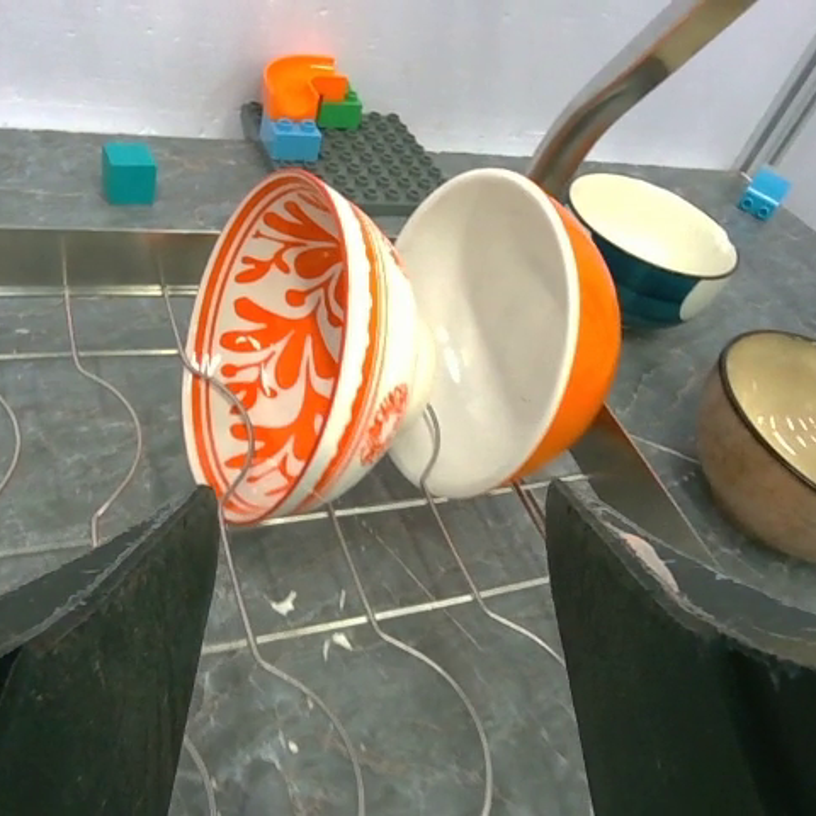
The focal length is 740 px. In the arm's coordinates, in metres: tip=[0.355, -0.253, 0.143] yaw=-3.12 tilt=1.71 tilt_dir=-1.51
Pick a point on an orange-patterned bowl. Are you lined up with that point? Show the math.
Orange-patterned bowl: at (306, 330)
Where the gripper would land, going straight down: (276, 762)
Offset right in the picture ≈ -0.015 m, after correcting for the viewing angle (in raw pixels, the point is right of the landing spot)
Offset up in the picture ≈ 0.135 m
Picture right, in the arm's axes = (cos(yaw), sin(yaw)) = (cos(-3.12), sin(-3.12)) = (-1.000, -0.022)
Picture up, in the arm's axes = (-sin(yaw), cos(yaw)) = (0.022, -1.000)
Move = offset right * picture right + offset up * picture up = -0.015 * (-1.000, -0.022) + 0.135 * (0.022, -1.000) = (0.018, -0.135) m
New position = tip + move = (0.355, -0.253) + (0.018, -0.135) = (0.373, -0.388) m
Length of the move = sqrt(0.018^2 + (-0.135)^2) = 0.136 m
Lined up (within 0.02 m)? 0.136 >= 0.02, so no
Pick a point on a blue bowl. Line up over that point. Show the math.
Blue bowl: at (662, 242)
Where the gripper would land, going straight down: (276, 762)
Offset right in the picture ≈ 0.203 m
Offset up in the picture ≈ 0.322 m
Picture right, in the arm's axes = (cos(yaw), sin(yaw)) = (cos(-3.12), sin(-3.12)) = (-1.000, -0.022)
Picture up, in the arm's axes = (-sin(yaw), cos(yaw)) = (0.022, -1.000)
Move = offset right * picture right + offset up * picture up = 0.203 * (-1.000, -0.022) + 0.322 * (0.022, -1.000) = (-0.196, -0.326) m
New position = tip + move = (0.355, -0.253) + (-0.196, -0.326) = (0.159, -0.579) m
Length of the move = sqrt((-0.196)^2 + (-0.326)^2) = 0.380 m
Already lined up (within 0.02 m)? 0.380 >= 0.02, so no
